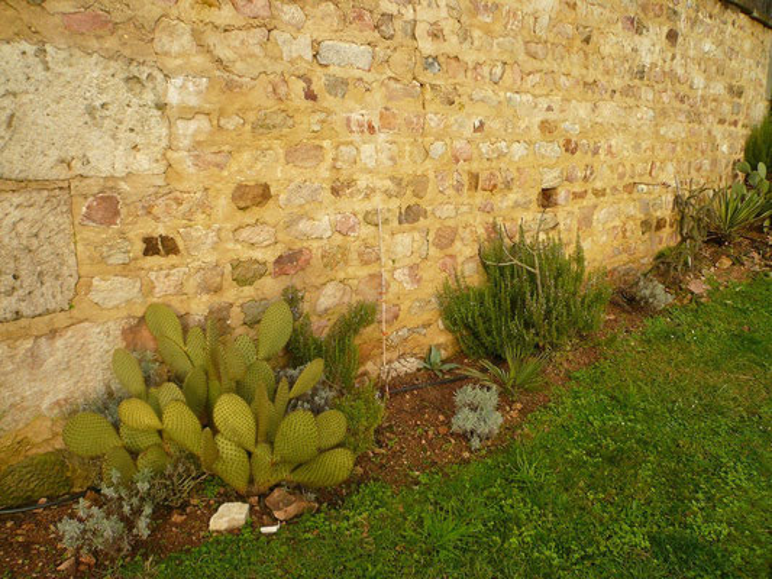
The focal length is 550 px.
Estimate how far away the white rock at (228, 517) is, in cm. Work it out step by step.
Opposite edges: (211, 517), (248, 517)
True size ≈ 15.3 cm
Size in the image = 248 − 211 = 37 px
Depth = focal length × true size ÷ size in the image = 550 × 15.3 ÷ 37 = 227.4 cm
